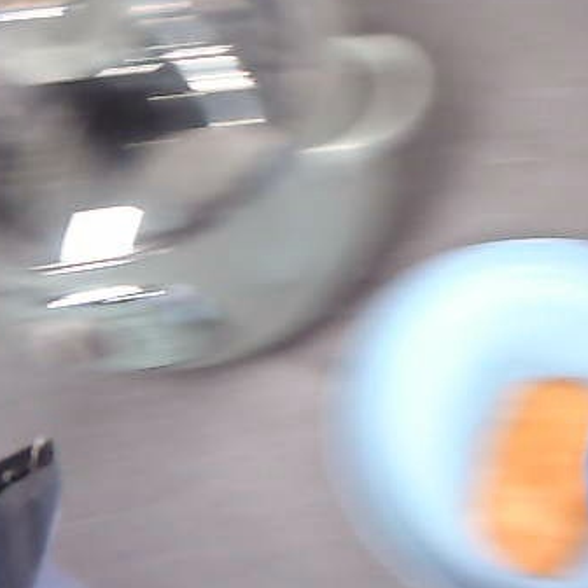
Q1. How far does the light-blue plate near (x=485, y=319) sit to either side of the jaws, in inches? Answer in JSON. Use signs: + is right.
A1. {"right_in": 3.4}

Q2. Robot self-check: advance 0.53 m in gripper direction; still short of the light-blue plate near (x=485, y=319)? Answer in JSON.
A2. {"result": false}

